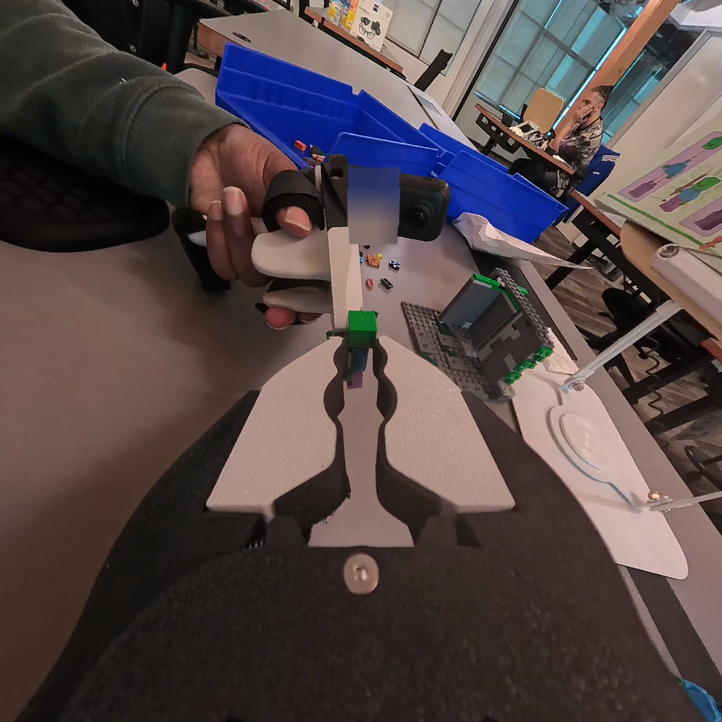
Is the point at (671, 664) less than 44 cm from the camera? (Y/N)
Y
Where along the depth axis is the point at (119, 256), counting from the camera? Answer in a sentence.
It's about 23.6 cm away.
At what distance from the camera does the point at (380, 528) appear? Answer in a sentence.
The point at (380, 528) sits about 19.0 cm away.
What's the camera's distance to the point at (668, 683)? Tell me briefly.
Looks like 4.2 cm.
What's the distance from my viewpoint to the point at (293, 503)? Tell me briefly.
About 6.5 cm.
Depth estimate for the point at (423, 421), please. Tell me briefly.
8.4 cm.
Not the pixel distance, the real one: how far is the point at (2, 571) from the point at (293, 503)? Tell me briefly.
roughly 14.8 cm
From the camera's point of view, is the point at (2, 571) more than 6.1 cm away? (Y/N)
Y
